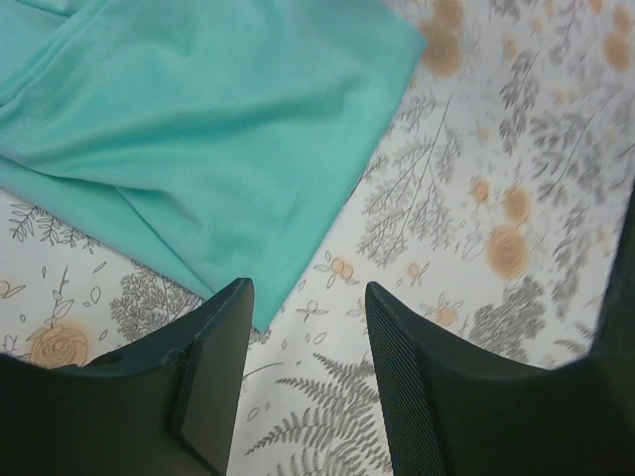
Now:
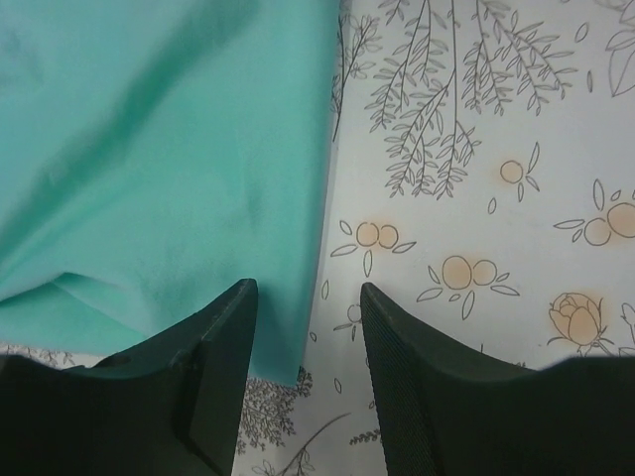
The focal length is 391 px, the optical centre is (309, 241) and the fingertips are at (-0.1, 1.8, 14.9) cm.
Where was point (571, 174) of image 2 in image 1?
[435, 284]
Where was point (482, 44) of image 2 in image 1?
[426, 203]
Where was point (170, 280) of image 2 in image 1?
[229, 232]
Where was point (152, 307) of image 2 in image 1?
[210, 244]
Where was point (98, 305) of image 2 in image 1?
[158, 225]
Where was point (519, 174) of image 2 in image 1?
[416, 272]
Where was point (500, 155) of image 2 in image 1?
[412, 259]
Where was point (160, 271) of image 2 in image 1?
[225, 224]
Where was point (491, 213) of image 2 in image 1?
[397, 285]
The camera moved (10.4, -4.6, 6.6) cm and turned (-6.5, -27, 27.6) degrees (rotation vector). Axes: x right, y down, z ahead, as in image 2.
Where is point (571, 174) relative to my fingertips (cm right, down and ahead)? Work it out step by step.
Same point in image 1: (435, 284)
Lens distortion: small
Corrected for the turn = (435, 284) rotated by (6.5, 27, -27.6) degrees = (687, 107)
Disparity in x = 687 - 571 = 116 px
Pixels from centre = 687 - 309 = 378 px
Depth = (focal length · move right - pixels from centre · move ahead) / disparity = (391 · 10.4 - 378 · 6.6) / 116 = (4066.4 - 2494.8) / 116 = 1571.6 / 116 = 13.5 cm
Right of the camera = (x - centre x) · depth / focal length = (571 - 309) · 13.5 / 391 = 9.0 cm
Down from the camera = (y - centre y) · depth / focal length = (174 - 241) · 13.5 / 391 = -2.3 cm
From the fingertips = (right, down, depth) - fingertips = (9.0, -2.3, 13.5) - (-0.1, 1.8, 14.9) = (9.1, -4.1, -1.4) cm
Between the fingers? no
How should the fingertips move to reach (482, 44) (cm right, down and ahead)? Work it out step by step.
Same point in image 1: (426, 203)
Lens distortion: small
Corrected for the turn = (426, 203) rotated by (6.5, 27, -27.6) degrees = (621, 19)
Disparity in x = 621 - 482 = 139 px
Pixels from centre = 621 - 309 = 312 px
Depth = (focal length · move right - pixels from centre · move ahead) / disparity = (391 · 10.4 - 312 · 6.6) / 139 = (4066.4 - 2059.2) / 139 = 2007.2 / 139 = 14.4 cm
Right of the camera = (x - centre x) · depth / focal length = (482 - 309) · 14.4 / 391 = 6.4 cm
Down from the camera = (y - centre y) · depth / focal length = (44 - 241) · 14.4 / 391 = -7.3 cm
From the fingertips = (right, down, depth) - fingertips = (6.4, -7.3, 14.4) - (-0.1, 1.8, 14.9) = (6.5, -9.1, -0.5) cm
Between the fingers? no
